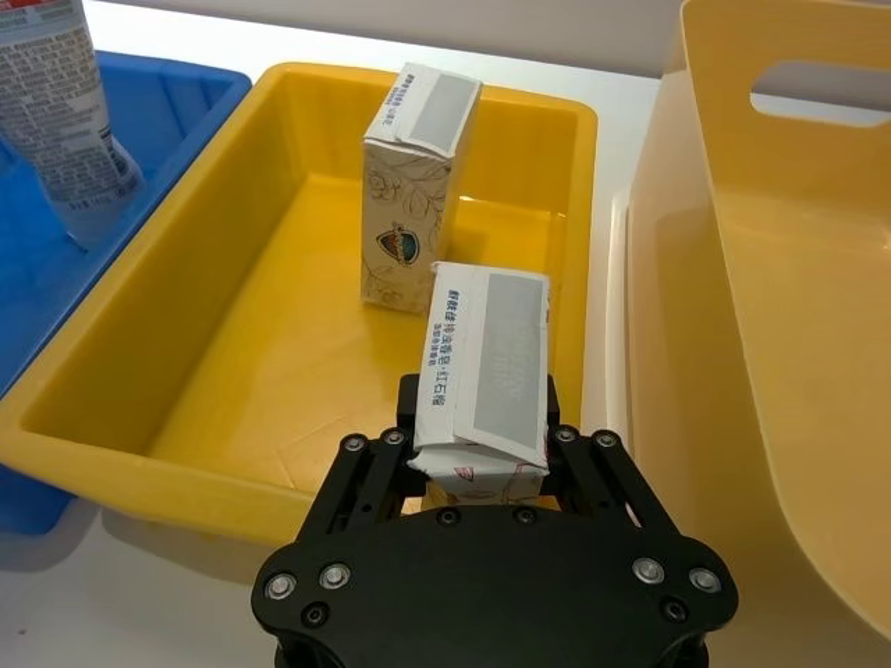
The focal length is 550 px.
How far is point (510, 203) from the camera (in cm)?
32.0
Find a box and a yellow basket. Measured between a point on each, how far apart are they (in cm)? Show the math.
Box: at (415, 135), depth ≈ 19.6 cm
Yellow basket: at (199, 390), depth ≈ 24.3 cm
Offset across the image ≈ 13.8 cm
Depth offset = 24.3 - 19.6 = 4.7 cm
Total distance = √(offset across the image² + depth offset²) = √(13.8² + 4.7²) = 14.6 cm
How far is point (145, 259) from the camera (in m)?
0.20
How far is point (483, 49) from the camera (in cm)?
43.4
